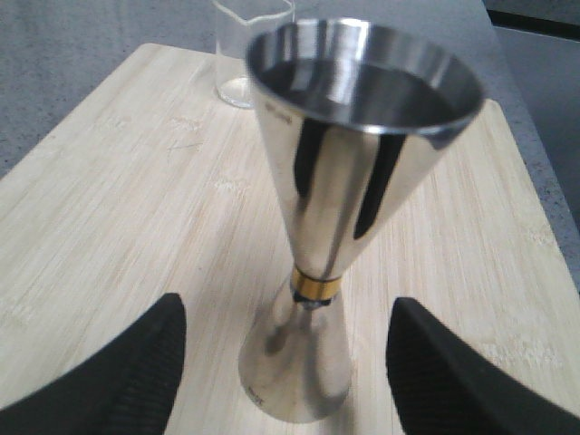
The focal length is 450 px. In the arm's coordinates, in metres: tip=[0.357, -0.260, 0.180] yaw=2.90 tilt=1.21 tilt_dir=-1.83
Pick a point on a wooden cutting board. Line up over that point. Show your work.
Wooden cutting board: at (143, 199)
Spot straight below the gripper: (289, 326)
Error right in the picture ~ -0.068 m
Error up in the picture ~ 0.101 m
Picture right, in the arm's axes = (cos(yaw), sin(yaw)) = (cos(2.90), sin(2.90)) = (-0.971, 0.239)
Picture up, in the arm's axes = (-sin(yaw), cos(yaw)) = (-0.239, -0.971)
Move = error right * picture right + error up * picture up = -0.068 * (-0.971, 0.239) + 0.101 * (-0.239, -0.971) = (0.042, -0.114) m
Goal = tip + move = (0.357, -0.260) + (0.042, -0.114) = (0.399, -0.374) m
Distance to move = sqrt(0.042**2 + (-0.114)**2) = 0.121 m
Lined up before the move (within 0.02 m)? 0.121 >= 0.02, so no
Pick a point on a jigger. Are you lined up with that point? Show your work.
Jigger: at (361, 101)
Spot straight below the gripper: (289, 326)
Error right in the picture ~ 0.013 m
Error up in the picture ~ 0.026 m
Picture right, in the arm's axes = (cos(yaw), sin(yaw)) = (cos(2.90), sin(2.90)) = (-0.971, 0.239)
Picture up, in the arm's axes = (-sin(yaw), cos(yaw)) = (-0.239, -0.971)
Move = error right * picture right + error up * picture up = 0.013 * (-0.971, 0.239) + 0.026 * (-0.239, -0.971) = (-0.019, -0.022) m
Goal = tip + move = (0.357, -0.260) + (-0.019, -0.022) = (0.338, -0.282) m
Distance to move = sqrt((-0.019)**2 + (-0.022)**2) = 0.029 m
Lined up (within 0.02 m)? 0.029 >= 0.02, so no
